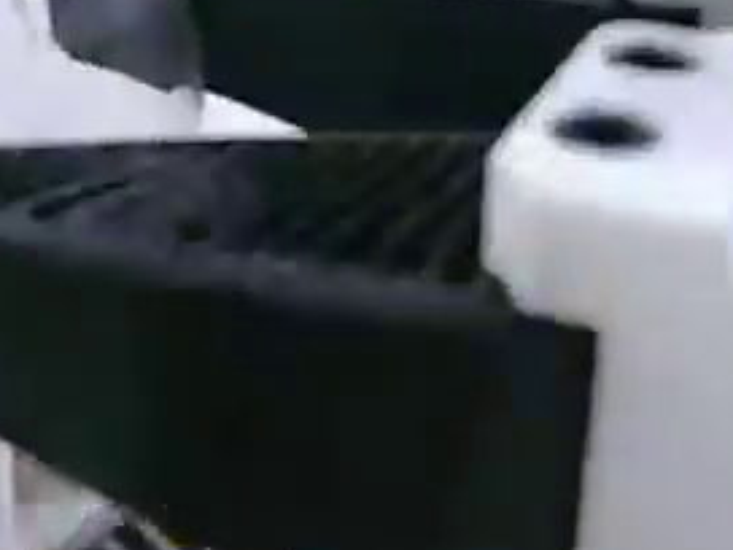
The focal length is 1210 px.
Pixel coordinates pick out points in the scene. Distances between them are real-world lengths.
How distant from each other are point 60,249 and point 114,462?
0.55 inches

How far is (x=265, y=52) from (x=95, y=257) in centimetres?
5.2

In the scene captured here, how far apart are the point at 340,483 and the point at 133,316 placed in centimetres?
1.6

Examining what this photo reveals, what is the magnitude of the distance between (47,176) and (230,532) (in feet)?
0.087

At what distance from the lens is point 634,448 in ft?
0.203

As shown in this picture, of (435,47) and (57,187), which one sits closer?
(57,187)

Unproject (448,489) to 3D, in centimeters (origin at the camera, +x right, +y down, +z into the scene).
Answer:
(0.4, 1.2, 6.6)

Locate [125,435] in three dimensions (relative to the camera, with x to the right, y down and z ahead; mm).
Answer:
(-15, 10, 77)

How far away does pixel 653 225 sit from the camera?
0.058 m

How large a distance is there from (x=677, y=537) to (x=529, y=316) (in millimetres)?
14

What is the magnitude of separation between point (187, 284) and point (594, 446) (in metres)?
0.025

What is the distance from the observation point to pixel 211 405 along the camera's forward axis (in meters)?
0.072

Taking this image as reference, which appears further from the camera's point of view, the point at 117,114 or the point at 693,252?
the point at 117,114

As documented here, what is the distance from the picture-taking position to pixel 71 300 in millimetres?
75

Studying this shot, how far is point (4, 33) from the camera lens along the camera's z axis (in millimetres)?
105

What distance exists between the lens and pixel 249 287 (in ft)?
0.224

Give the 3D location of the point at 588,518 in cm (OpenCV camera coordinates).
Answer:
(1.2, 1.3, 6.4)

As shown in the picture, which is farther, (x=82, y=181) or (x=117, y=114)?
(x=117, y=114)

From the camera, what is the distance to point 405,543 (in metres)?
0.069

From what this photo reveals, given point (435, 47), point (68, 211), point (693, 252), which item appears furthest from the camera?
point (435, 47)

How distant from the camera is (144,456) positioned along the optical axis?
76 mm

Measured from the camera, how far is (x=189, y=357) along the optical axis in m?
0.072

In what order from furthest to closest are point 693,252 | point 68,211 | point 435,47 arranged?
point 435,47 → point 68,211 → point 693,252
